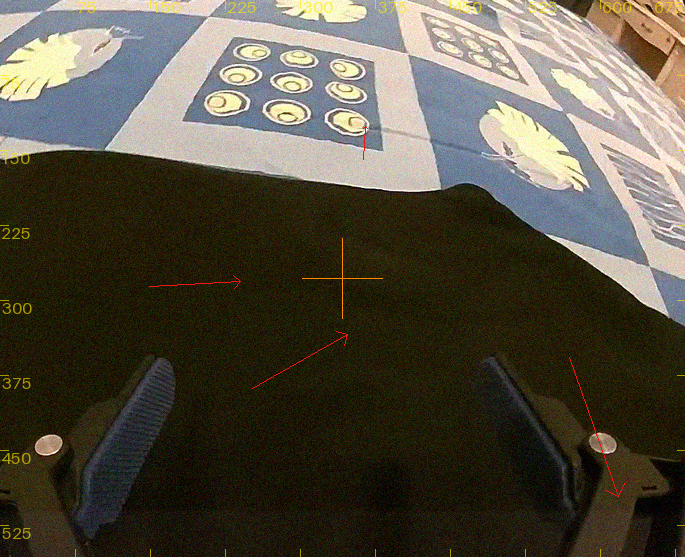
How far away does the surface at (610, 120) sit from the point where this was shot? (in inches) 19.5
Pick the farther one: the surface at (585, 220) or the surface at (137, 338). surface at (585, 220)
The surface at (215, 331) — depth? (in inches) 6.2
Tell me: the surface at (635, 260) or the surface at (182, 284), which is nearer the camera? surface at (182, 284)
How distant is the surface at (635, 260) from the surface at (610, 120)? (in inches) 13.0
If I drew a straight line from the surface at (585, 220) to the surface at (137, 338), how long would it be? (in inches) 13.4
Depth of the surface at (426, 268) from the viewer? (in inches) 8.0
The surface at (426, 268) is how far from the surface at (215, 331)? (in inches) 4.2
